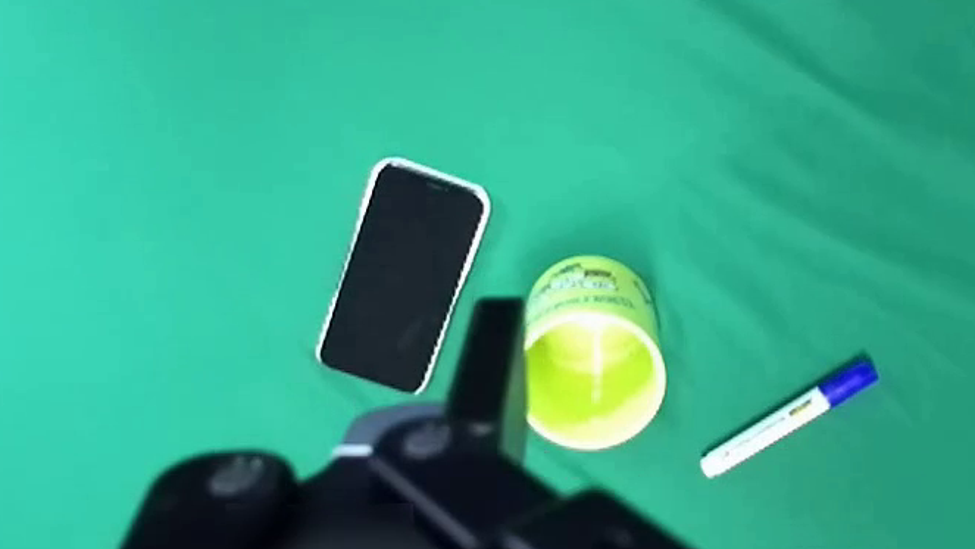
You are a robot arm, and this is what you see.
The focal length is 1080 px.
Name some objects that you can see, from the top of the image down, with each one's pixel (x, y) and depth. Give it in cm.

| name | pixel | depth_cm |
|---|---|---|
| white smartphone | [415, 242] | 68.1 |
| yellow-green cup | [596, 374] | 65.7 |
| blue and white marker | [852, 379] | 71.0 |

